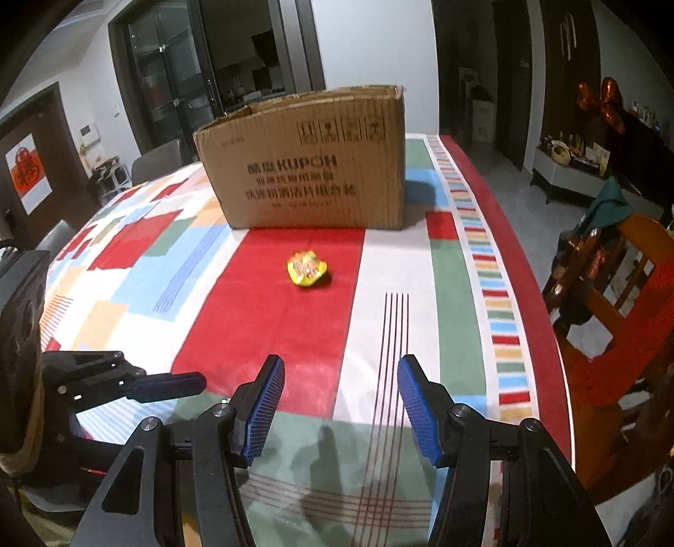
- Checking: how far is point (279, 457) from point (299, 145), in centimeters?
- They're about 26.5 centimeters apart.
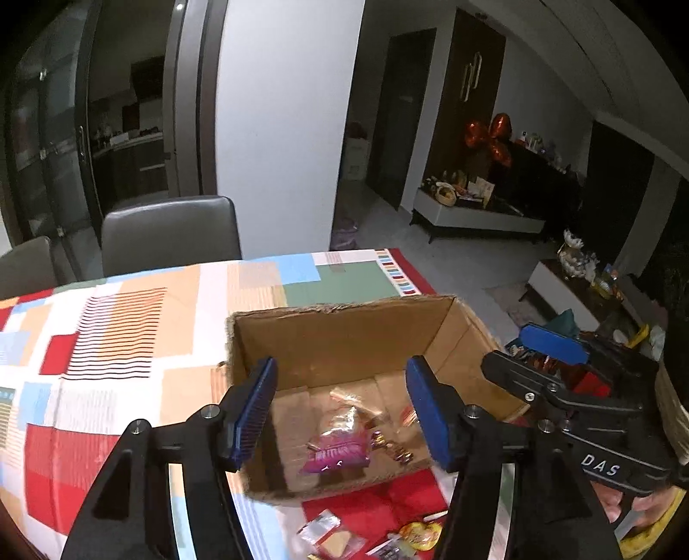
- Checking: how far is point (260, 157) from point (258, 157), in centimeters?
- They're about 0.9 centimeters apart.
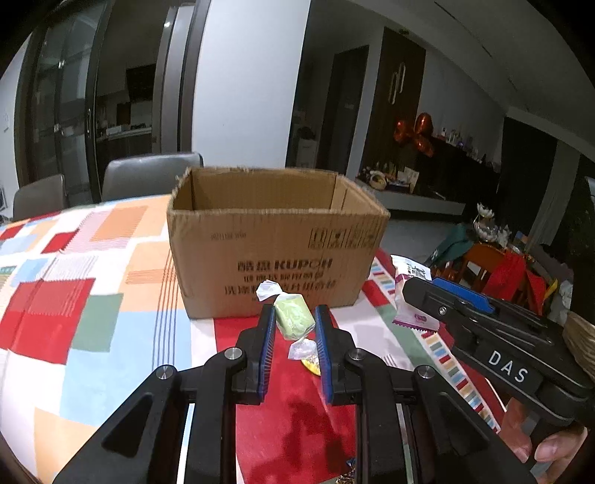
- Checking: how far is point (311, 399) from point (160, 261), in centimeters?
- They're about 31.7 centimeters apart.
